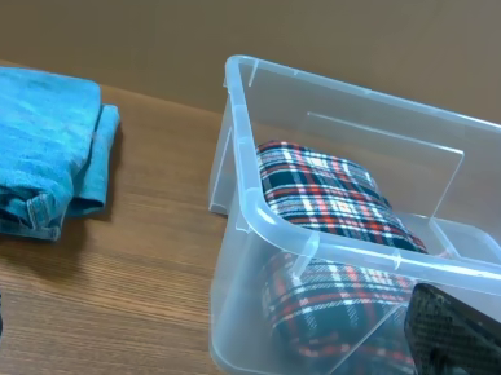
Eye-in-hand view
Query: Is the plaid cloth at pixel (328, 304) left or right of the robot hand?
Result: right
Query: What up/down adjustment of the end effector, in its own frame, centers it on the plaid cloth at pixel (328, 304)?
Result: 100 millimetres down
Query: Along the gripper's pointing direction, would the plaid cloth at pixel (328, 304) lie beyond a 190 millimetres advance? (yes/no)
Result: No
